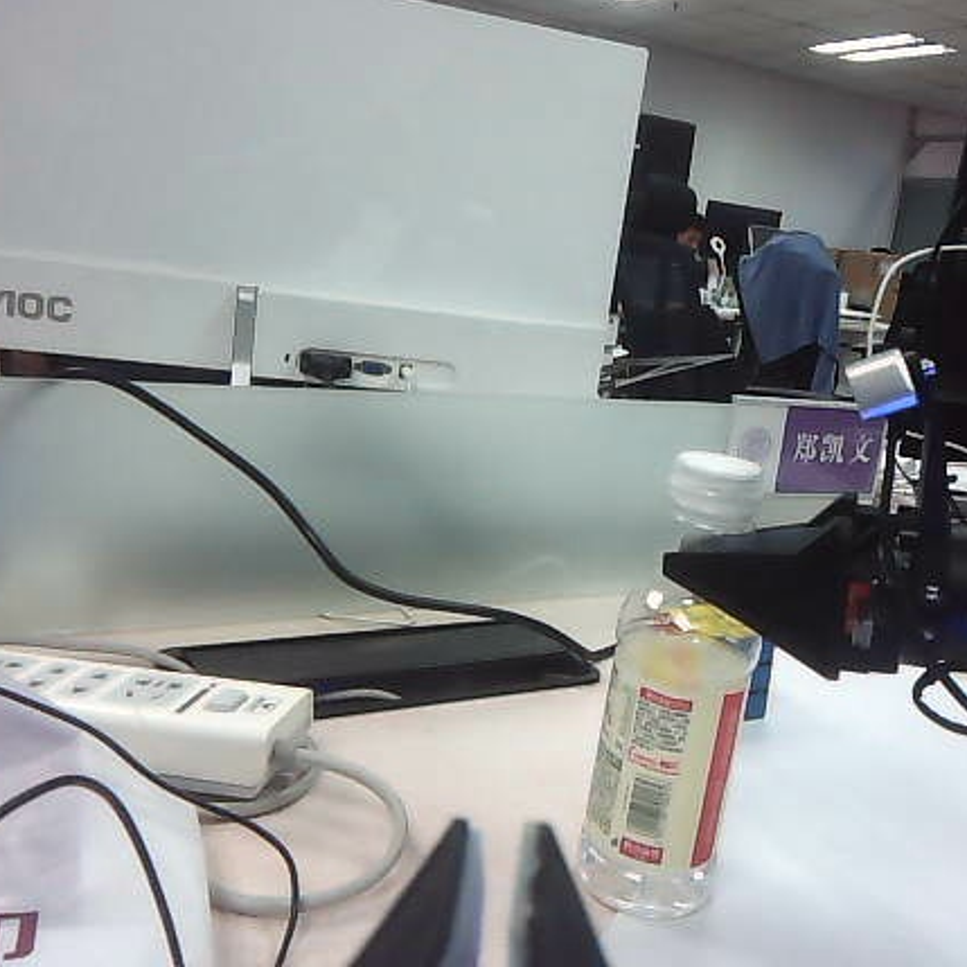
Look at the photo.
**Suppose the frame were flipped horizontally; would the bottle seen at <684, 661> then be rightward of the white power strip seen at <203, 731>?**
no

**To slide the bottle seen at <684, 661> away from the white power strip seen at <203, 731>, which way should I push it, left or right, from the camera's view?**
right

